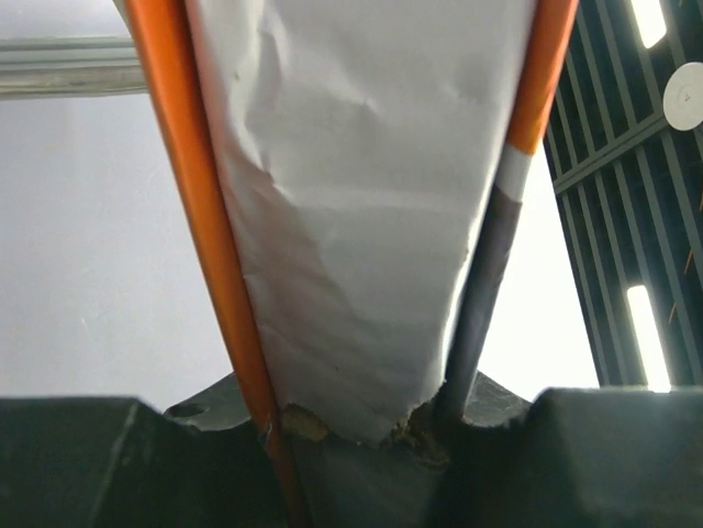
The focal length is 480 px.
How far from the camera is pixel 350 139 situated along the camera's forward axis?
5.5cm

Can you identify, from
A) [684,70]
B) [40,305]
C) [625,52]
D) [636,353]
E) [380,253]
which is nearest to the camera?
[380,253]

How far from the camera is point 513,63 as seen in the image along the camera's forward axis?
0.051 metres

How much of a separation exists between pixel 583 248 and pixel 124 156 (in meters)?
2.118

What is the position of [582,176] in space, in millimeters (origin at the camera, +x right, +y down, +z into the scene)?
(1077, -406, 2164)

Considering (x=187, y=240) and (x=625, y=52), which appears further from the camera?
(x=625, y=52)

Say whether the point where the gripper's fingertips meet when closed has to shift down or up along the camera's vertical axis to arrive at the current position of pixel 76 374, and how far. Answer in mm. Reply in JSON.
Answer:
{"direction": "down", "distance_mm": 135}

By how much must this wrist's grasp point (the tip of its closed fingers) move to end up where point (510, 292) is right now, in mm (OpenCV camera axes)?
(255, 27, 612)

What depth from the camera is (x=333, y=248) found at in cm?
6.0

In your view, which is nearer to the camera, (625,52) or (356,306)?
(356,306)

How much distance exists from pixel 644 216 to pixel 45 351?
6.817 feet

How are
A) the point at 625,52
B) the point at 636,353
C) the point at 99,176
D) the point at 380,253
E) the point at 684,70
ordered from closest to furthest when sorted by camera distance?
the point at 380,253 < the point at 99,176 < the point at 684,70 < the point at 625,52 < the point at 636,353

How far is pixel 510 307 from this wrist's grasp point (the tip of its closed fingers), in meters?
0.659

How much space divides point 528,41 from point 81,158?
0.809m

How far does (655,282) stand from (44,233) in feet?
6.734

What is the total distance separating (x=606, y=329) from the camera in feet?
7.123

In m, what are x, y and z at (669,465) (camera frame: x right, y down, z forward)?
(0.021, 0.014, 0.031)

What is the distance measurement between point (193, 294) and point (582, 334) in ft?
2.058

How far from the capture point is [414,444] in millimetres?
77

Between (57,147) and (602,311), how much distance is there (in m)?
2.232

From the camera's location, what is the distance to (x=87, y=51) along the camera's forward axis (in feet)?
2.452

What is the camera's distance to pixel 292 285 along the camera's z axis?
0.064m

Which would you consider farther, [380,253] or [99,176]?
[99,176]

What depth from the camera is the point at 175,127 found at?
55mm

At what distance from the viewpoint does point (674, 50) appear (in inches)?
63.76

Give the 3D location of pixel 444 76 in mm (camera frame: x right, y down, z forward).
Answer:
(10, -21, 52)

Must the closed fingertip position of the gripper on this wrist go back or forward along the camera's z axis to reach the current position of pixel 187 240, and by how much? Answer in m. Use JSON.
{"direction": "forward", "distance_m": 0.583}
